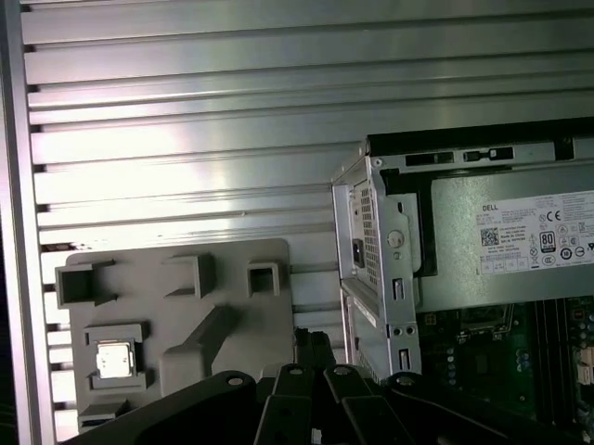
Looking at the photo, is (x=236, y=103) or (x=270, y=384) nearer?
(x=270, y=384)

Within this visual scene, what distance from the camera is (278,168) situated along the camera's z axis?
14.40 inches

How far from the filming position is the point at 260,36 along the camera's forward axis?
363mm

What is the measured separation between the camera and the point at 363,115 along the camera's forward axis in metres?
0.365

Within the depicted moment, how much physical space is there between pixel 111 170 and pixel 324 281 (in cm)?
23.9

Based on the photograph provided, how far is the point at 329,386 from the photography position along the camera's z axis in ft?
0.353

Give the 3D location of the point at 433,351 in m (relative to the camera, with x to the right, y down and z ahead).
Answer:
(0.133, 0.117, 0.350)

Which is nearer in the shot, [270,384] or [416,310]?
[270,384]

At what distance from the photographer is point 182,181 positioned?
0.365 metres

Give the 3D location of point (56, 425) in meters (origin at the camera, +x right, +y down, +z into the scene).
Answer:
(-0.240, 0.198, 0.366)

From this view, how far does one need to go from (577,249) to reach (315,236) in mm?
212

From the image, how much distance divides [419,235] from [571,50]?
32.5 centimetres

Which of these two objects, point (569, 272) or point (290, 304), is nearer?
point (569, 272)

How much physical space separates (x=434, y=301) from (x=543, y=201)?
3.39 inches

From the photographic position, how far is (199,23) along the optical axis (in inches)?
14.29

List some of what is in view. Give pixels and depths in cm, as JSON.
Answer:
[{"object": "paper label", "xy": [534, 235], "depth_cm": 21.1}, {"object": "cpu", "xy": [113, 360], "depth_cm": 34.6}, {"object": "grey tray", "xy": [175, 269], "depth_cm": 35.9}, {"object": "power supply", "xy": [454, 255], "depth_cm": 21.0}]

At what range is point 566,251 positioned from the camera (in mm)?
212

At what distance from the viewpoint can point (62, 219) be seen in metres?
0.365
